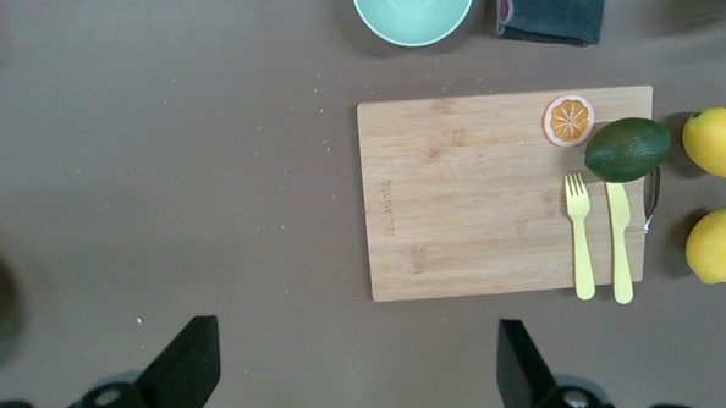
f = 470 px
**I need to know whether the avocado located at (x=628, y=147) is less than 0.9 metres from the hand's fingertips. (Y/N)**
Y

**Given the gripper's current pointing direction, how far ahead of the fingertips is the orange slice located at (x=568, y=119)? In metres, please.**
0.369 metres.

**Project the fingertip-to-wooden cutting board located at (x=462, y=174) vector onto the approach axis: how long is it? In metres, please.**
0.378 metres.

**gripper has to go right for the orange slice located at (x=568, y=119)? (Y/N)**
Y

**Left or right: where is the wooden cutting board located at (x=462, y=174) relative to the jaws?**
Pretty sure it's right.

